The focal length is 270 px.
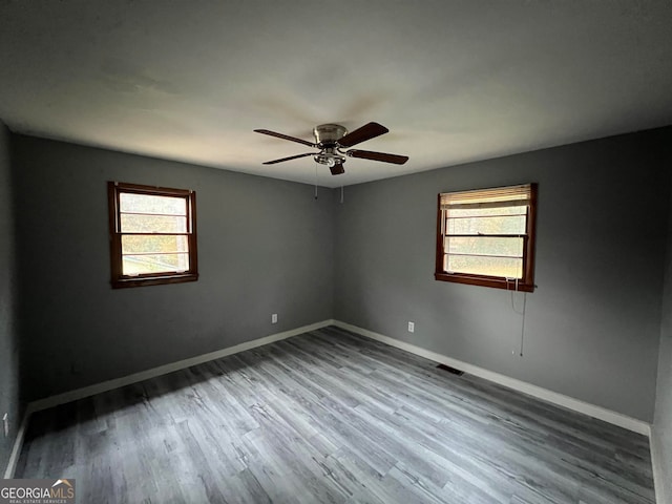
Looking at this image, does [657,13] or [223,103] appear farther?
[223,103]

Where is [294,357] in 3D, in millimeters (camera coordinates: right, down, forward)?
(-534, 1358, 3516)

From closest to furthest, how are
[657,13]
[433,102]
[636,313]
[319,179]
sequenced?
[657,13] → [433,102] → [636,313] → [319,179]

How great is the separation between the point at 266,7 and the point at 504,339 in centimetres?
331

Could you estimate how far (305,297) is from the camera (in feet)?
14.4

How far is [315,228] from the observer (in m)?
4.47

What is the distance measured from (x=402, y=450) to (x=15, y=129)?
3.87m

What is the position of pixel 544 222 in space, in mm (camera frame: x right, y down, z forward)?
(1992, -286, 2611)

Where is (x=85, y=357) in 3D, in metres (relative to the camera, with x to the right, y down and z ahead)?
(-2.39, 1.01, 2.61)

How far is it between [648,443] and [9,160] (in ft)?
17.7

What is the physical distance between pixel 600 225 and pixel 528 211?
53 centimetres

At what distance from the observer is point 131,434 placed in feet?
7.03

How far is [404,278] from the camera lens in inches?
148

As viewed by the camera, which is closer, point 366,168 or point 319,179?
point 366,168

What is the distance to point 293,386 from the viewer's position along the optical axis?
112 inches

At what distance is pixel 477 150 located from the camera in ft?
8.73

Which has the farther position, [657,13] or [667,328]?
[667,328]

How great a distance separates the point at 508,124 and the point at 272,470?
2.95 metres

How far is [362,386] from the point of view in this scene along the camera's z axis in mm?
2855

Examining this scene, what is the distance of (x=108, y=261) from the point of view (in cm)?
270

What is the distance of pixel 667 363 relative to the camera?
183 centimetres

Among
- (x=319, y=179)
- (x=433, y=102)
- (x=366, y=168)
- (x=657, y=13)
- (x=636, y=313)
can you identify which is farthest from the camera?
(x=319, y=179)

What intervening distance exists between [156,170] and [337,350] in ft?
10.1
